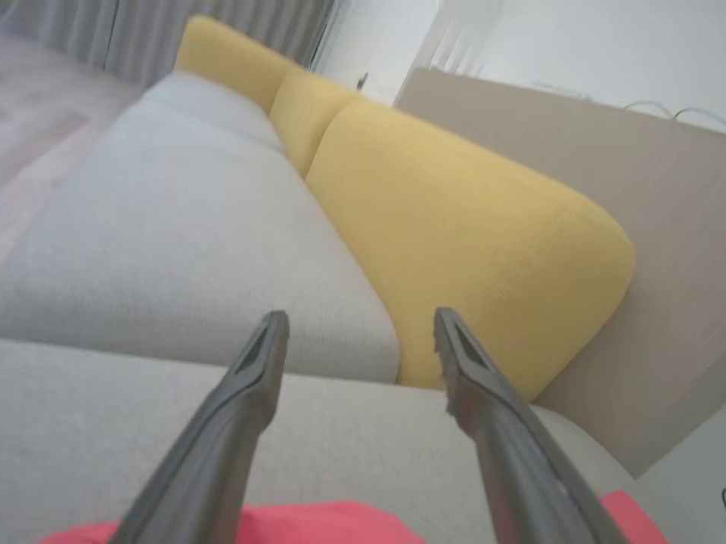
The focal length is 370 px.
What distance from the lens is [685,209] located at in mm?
645

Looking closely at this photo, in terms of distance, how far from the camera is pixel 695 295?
1.990ft

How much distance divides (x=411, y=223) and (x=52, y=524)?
0.69 metres

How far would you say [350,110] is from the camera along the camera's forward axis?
4.186 ft

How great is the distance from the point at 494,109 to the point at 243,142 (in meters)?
0.78

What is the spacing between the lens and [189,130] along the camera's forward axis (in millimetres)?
980

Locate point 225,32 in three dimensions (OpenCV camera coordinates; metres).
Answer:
(-0.817, -1.424, 2.120)

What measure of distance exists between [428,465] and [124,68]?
130.94 inches

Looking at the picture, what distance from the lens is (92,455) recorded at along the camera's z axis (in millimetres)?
225

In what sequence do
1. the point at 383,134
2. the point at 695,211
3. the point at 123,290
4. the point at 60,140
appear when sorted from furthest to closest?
the point at 60,140, the point at 383,134, the point at 695,211, the point at 123,290

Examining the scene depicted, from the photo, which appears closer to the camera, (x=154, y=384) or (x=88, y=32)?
(x=154, y=384)

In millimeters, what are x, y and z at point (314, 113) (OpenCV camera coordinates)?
(-200, -654, 1509)

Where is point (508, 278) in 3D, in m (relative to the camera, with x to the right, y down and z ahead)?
(0.222, 0.010, 0.573)

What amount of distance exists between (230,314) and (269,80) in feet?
7.20

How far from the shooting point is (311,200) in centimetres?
103.6

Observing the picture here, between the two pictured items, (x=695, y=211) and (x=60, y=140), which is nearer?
(x=695, y=211)

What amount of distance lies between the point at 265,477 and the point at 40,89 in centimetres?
231.3

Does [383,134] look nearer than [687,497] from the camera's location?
No

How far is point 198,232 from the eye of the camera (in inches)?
21.64

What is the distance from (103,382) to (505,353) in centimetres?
56.0

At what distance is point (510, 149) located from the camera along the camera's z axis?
103.1 cm

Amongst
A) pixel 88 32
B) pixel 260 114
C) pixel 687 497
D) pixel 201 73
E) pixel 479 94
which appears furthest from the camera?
pixel 88 32

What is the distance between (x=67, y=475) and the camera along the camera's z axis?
0.686 feet
